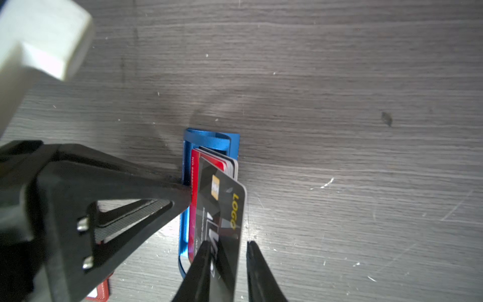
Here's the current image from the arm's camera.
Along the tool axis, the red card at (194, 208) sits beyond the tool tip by 1 inch.
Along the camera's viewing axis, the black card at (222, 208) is 4 inches out.
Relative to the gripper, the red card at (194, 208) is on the left.
